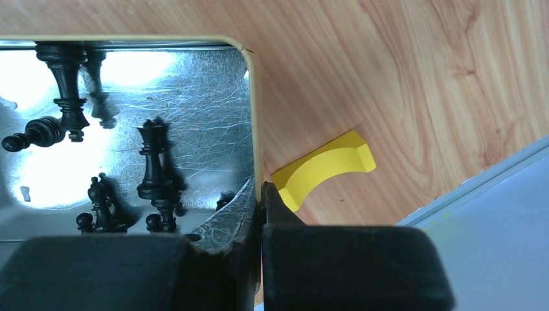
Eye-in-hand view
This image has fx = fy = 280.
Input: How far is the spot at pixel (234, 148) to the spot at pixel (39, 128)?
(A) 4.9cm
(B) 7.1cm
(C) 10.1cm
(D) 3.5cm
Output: C
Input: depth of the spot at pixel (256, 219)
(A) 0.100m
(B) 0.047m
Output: A
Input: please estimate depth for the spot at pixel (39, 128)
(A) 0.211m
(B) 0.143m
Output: B
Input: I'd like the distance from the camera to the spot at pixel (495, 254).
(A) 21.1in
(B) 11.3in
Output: B
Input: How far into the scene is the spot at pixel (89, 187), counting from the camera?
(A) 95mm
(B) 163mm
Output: B
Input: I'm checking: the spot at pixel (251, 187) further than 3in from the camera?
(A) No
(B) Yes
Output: B
